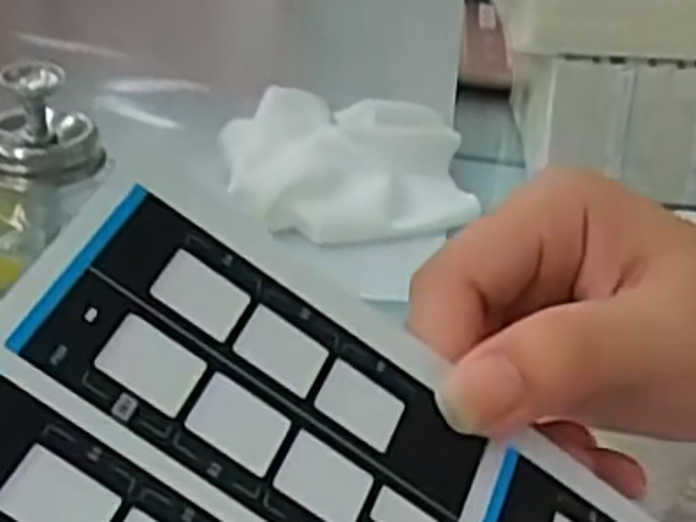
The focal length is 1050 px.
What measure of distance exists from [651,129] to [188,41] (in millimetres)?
223

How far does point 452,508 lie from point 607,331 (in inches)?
1.96

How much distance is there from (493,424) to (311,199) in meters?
0.230

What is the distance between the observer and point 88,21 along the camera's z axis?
522 mm

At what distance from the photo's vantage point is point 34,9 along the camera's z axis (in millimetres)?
521

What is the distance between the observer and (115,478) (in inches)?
7.12

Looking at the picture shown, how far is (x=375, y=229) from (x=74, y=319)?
258 millimetres

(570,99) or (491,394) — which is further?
(570,99)

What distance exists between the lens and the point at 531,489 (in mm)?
223

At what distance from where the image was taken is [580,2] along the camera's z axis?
1.411ft

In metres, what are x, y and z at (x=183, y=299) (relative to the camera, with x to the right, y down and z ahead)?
(-0.034, 0.008, 0.218)

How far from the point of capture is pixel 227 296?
8.47 inches

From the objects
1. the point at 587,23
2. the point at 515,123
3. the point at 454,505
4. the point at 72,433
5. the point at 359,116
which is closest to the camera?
the point at 72,433

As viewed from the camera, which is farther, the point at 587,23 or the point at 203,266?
the point at 587,23

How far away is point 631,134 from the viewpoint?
1.497 ft

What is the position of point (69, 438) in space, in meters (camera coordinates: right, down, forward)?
(-0.048, 0.030, 0.181)

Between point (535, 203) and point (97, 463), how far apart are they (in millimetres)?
117

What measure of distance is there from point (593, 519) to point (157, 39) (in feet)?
1.200

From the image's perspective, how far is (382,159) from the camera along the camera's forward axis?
1.542 ft

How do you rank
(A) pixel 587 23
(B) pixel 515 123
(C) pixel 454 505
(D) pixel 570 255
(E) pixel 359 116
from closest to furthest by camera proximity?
(C) pixel 454 505
(D) pixel 570 255
(A) pixel 587 23
(E) pixel 359 116
(B) pixel 515 123

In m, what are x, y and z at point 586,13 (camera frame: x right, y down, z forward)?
(0.099, -0.103, 0.435)

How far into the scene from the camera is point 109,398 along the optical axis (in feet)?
0.619
